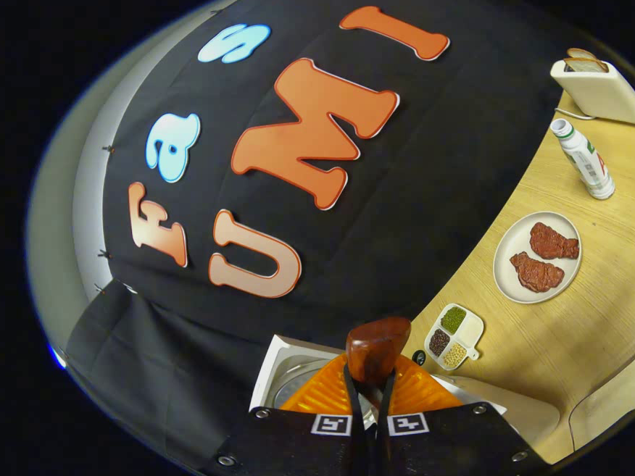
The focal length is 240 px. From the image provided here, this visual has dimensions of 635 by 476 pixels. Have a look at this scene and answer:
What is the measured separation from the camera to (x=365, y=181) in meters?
0.552

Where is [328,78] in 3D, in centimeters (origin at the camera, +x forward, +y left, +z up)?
(43.6, 0.4, 43.8)

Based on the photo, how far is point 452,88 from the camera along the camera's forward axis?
0.397m

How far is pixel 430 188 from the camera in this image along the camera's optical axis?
536 mm

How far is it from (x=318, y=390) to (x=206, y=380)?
0.850m

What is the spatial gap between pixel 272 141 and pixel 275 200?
0.174 meters

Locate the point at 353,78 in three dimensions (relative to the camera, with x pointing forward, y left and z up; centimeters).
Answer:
(42.9, -5.6, 43.9)

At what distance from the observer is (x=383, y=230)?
1.988ft

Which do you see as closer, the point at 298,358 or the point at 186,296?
the point at 298,358

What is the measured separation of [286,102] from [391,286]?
2.208 ft

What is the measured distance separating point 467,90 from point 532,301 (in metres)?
0.599

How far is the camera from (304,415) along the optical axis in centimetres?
6.3

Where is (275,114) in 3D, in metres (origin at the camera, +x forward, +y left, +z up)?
(0.493, 0.123, 0.344)

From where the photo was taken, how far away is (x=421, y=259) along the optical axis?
0.634 m

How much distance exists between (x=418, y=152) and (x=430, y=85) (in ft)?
0.722

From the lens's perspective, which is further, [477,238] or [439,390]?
[477,238]

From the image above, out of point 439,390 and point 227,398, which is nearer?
point 439,390

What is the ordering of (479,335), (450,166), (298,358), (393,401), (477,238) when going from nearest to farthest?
(393,401) < (298,358) < (479,335) < (450,166) < (477,238)

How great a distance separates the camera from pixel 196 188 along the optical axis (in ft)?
1.991

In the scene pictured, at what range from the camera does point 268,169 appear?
559mm

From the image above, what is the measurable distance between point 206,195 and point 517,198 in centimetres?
85.0

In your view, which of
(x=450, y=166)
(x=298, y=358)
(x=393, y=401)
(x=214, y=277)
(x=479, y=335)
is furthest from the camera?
(x=214, y=277)

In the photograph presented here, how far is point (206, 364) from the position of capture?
2.248ft
